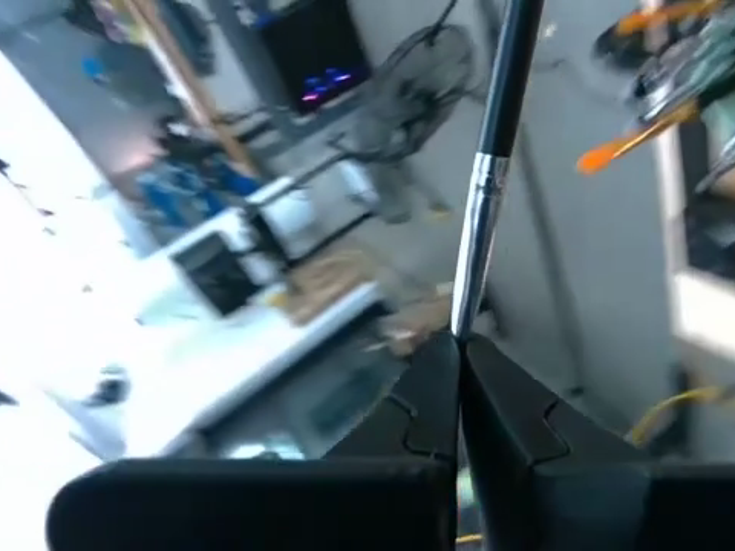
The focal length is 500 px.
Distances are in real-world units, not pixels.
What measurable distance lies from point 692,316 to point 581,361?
2421 millimetres

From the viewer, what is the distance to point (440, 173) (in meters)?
2.73

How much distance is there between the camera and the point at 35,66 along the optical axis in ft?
10.01

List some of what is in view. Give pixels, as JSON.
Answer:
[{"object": "brush", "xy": [492, 146]}]

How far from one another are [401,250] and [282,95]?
1954mm

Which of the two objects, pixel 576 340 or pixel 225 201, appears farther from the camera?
pixel 225 201

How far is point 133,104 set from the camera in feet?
10.87

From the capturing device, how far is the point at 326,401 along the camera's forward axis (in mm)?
4798

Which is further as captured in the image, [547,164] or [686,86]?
[547,164]

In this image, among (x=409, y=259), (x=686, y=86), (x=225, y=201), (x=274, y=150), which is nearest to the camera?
(x=686, y=86)

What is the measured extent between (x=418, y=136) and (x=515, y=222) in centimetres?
79.6

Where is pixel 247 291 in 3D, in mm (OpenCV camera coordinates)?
(-762, 104, 3278)

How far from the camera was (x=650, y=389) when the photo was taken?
2.23 m

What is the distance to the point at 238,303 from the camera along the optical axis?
3302 mm

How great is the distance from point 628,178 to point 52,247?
356.4cm

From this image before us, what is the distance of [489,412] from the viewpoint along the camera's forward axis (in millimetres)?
75

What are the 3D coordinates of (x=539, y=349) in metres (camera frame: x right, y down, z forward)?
(1.094, 0.471, 3.051)

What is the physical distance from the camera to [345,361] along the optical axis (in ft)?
16.11
